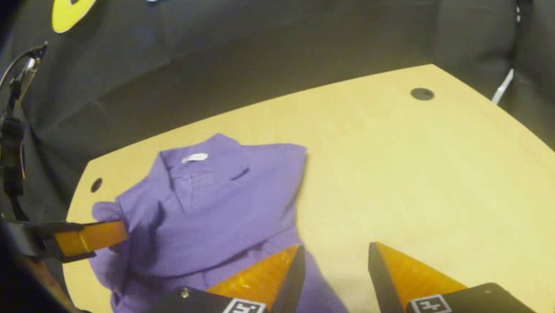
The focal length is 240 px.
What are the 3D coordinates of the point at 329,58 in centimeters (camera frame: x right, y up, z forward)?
(11.6, 26.7, 50.5)

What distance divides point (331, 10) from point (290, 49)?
5.39 inches

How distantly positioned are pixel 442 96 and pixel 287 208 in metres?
0.426

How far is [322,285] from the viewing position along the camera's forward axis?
21.1 cm

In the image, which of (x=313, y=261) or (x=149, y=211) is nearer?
(x=313, y=261)

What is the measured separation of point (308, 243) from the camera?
26.6 centimetres

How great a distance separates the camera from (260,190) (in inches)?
12.81

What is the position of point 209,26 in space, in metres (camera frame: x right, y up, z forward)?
(-0.166, 0.305, 0.416)

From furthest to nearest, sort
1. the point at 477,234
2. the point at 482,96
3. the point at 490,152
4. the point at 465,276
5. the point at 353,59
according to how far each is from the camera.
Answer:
the point at 353,59 > the point at 482,96 > the point at 490,152 > the point at 477,234 > the point at 465,276

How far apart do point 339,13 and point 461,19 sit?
351 mm

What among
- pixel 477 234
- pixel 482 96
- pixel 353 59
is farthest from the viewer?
pixel 353 59

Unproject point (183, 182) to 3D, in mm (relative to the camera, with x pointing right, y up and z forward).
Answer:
(-183, -57, 420)

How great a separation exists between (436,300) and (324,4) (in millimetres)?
551

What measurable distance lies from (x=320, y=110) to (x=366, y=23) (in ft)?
0.875

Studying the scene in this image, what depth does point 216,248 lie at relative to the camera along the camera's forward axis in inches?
11.15

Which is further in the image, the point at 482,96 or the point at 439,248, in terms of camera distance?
the point at 482,96

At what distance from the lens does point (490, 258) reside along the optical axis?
154 millimetres

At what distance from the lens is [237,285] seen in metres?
0.099

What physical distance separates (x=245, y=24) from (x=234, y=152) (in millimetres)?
305

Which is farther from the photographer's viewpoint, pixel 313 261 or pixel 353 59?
pixel 353 59

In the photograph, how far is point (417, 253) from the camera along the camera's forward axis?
20.4 cm

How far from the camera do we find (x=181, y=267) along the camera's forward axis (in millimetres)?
275

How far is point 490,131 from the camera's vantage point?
287 mm
